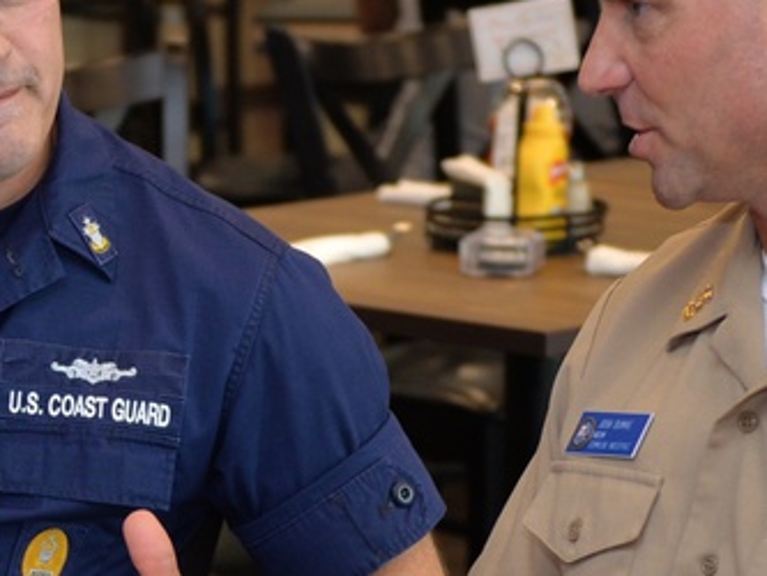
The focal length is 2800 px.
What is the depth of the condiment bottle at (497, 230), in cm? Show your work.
Edges: (502, 169), (502, 277)
Actual size ~ 13.6 cm
Size in pixels = 277 - 169 = 108 px
Distance = focal length * actual size / size in pixels = 2800 * 13.6 / 108 = 352.6 cm
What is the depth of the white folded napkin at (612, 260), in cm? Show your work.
Edges: (584, 253), (642, 264)
Actual size ~ 7.3 cm
Size in pixels = sqrt((642 - 584)**2 + (264 - 253)**2) = 59 px
Distance = focal length * actual size / size in pixels = 2800 * 7.3 / 59 = 346.4 cm
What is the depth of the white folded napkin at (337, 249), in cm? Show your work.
Edges: (295, 248), (390, 235)
Actual size ~ 12.3 cm
Size in pixels = sqrt((390 - 295)**2 + (248 - 235)**2) = 96 px
Distance = focal length * actual size / size in pixels = 2800 * 12.3 / 96 = 358.8 cm
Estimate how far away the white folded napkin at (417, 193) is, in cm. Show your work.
Edges: (376, 190), (449, 196)
Actual size ~ 10.4 cm
Size in pixels = sqrt((449 - 376)**2 + (196 - 190)**2) = 73 px
Distance = focal length * actual size / size in pixels = 2800 * 10.4 / 73 = 398.9 cm
